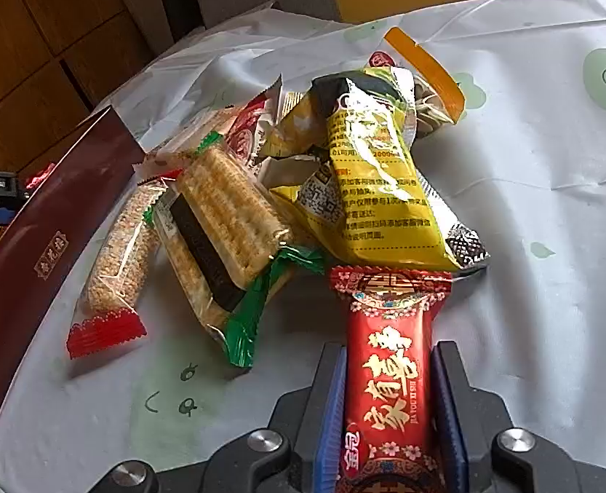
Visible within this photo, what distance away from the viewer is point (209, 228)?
0.576ft

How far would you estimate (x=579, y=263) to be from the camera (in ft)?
0.392

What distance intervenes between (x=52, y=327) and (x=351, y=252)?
19.7 cm

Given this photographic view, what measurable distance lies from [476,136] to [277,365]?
13.1 centimetres

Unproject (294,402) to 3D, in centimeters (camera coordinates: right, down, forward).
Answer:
(-0.3, 3.4, 9.4)

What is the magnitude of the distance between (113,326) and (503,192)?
0.567 ft

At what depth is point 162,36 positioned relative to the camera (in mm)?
1453

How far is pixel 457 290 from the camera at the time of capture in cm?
13.6

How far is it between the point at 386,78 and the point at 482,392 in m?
0.131

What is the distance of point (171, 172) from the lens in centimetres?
25.8

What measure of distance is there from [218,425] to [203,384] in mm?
20

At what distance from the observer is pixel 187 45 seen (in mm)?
851

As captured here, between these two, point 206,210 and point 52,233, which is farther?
point 52,233

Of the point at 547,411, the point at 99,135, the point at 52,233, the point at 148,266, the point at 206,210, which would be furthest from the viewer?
the point at 99,135

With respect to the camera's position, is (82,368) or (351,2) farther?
(351,2)

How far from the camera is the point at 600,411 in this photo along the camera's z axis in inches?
3.43

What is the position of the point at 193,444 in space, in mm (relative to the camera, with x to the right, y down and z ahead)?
(-39, 66, 137)

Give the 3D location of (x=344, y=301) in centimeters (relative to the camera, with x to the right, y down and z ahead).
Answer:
(1.2, 1.6, 12.8)

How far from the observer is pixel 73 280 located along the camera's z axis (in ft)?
0.851

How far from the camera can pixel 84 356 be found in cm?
19.8

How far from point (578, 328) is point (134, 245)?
193mm

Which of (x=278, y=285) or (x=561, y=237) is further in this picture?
(x=278, y=285)

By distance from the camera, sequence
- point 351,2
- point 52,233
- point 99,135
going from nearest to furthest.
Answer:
point 52,233 → point 99,135 → point 351,2
